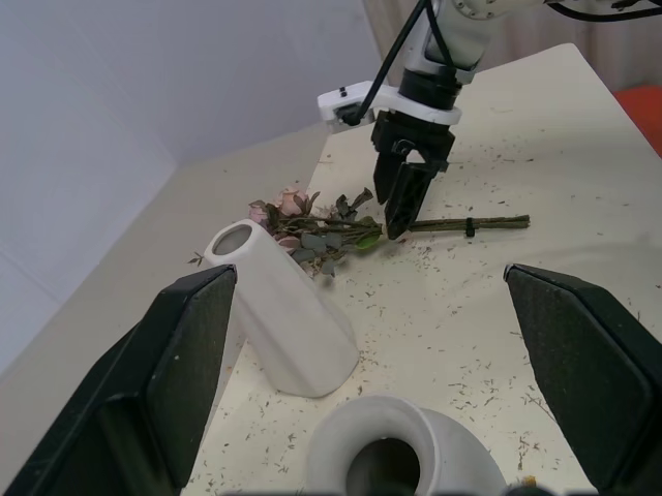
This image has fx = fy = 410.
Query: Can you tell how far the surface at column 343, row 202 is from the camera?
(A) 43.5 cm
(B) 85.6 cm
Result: A
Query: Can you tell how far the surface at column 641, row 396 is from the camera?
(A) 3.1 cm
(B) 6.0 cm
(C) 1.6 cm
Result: B
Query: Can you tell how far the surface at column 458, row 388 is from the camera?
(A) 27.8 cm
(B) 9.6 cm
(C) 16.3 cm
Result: A
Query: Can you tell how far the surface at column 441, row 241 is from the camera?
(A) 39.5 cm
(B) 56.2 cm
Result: A
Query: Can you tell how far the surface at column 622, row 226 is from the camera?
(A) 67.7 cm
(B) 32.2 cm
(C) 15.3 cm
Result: B
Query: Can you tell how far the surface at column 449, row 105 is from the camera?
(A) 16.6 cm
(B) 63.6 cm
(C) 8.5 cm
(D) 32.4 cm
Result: D
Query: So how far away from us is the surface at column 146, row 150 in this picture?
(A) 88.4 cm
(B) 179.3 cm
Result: A
